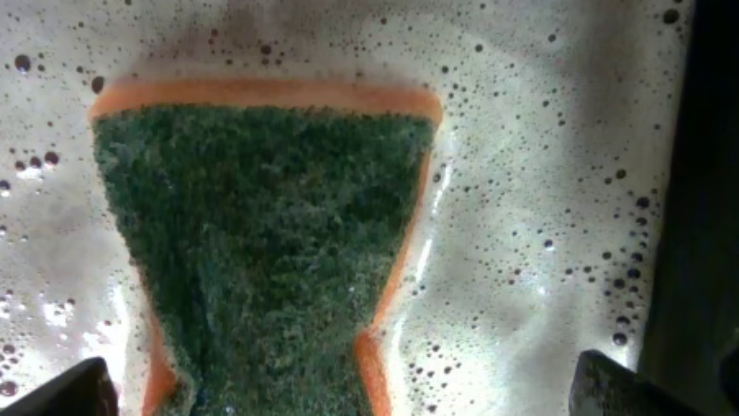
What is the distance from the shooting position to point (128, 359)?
0.107 m

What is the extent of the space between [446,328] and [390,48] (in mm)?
56

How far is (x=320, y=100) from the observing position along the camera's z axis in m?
0.092

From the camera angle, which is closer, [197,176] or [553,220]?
[197,176]

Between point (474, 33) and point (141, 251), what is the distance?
0.066m

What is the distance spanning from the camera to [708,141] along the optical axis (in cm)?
9.8

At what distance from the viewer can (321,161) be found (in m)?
0.079

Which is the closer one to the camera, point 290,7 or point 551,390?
point 290,7

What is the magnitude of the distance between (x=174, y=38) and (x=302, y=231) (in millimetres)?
40

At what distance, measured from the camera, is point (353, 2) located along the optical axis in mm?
88

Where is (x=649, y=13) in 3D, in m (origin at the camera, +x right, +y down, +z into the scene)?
(0.047, -0.033, 0.091)

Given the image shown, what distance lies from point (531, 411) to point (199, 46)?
0.099 m

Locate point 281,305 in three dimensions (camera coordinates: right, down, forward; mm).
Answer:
(-14, 16, 85)

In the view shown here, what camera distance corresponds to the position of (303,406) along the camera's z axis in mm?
91

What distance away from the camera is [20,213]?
0.097 m

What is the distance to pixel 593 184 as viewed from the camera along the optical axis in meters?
0.100

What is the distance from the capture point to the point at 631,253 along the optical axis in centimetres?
10.5

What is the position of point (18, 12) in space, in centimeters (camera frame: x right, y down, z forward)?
(-5.9, -3.3, 8.6)

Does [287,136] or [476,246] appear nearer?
[287,136]

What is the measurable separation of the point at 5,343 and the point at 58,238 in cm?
2.7
